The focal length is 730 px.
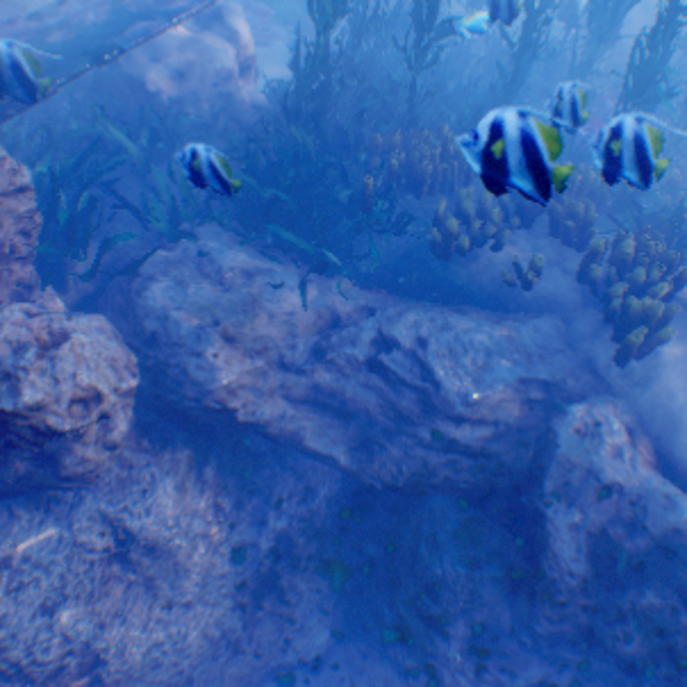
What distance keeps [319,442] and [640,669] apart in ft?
13.0

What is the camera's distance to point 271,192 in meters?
8.63

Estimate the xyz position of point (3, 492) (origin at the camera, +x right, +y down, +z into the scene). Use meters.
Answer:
(-2.97, 1.24, 6.86)

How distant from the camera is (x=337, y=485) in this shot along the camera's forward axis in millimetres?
9241

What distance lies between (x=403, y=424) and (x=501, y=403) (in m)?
1.07

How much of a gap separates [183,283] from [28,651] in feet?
11.8

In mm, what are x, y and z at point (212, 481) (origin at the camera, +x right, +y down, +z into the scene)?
(-1374, 1401, 8189)

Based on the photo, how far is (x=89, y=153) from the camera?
8525 mm

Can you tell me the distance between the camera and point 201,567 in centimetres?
809

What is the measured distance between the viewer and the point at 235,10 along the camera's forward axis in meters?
11.7

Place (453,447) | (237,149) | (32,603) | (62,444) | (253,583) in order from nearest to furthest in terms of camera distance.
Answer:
(62,444), (32,603), (453,447), (253,583), (237,149)

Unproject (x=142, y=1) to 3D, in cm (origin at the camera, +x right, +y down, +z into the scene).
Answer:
(-259, -447, 906)

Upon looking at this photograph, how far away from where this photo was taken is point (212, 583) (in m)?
8.21

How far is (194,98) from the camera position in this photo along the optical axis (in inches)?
429

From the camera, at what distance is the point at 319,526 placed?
905 centimetres

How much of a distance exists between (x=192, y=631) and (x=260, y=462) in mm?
1777

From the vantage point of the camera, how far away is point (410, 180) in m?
9.67

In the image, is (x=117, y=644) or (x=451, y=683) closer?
(x=117, y=644)

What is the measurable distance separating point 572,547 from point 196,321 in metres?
4.40

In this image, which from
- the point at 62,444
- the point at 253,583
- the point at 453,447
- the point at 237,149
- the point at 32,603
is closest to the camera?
the point at 62,444

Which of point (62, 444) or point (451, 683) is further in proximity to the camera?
point (451, 683)

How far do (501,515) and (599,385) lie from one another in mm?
1895

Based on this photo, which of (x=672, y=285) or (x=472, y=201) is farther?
(x=472, y=201)
